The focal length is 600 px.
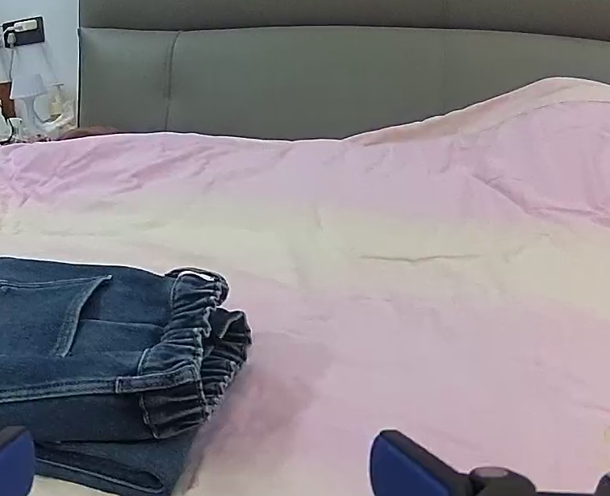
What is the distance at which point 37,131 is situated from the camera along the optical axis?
5.298 feet

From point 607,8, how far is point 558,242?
717 mm

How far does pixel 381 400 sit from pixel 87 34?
140.1 cm

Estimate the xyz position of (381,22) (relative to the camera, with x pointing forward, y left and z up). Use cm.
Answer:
(125.7, -17.8, 49.3)

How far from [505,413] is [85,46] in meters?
1.442

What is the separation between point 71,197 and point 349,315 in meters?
0.553

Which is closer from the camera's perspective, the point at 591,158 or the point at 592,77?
the point at 591,158

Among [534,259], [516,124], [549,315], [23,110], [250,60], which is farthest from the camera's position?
[23,110]

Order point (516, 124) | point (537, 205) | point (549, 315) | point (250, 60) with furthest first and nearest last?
point (250, 60)
point (516, 124)
point (537, 205)
point (549, 315)

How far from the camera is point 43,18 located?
1641 millimetres

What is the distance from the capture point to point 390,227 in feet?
2.475

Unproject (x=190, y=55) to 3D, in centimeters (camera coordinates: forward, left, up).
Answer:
(136.5, 26.0, 46.2)

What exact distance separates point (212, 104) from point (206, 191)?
51.7 centimetres

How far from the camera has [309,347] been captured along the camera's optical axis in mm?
512

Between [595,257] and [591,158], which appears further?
[591,158]

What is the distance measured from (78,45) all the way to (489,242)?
1.260 metres

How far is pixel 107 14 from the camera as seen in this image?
4.765 feet

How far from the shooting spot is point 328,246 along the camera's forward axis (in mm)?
713

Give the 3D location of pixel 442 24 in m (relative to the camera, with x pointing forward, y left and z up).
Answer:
(1.216, -0.306, 0.479)

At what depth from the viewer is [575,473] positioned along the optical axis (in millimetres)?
362

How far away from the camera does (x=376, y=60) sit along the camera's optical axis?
4.070 feet

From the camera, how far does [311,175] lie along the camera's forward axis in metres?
0.921

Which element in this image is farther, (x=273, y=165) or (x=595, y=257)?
(x=273, y=165)
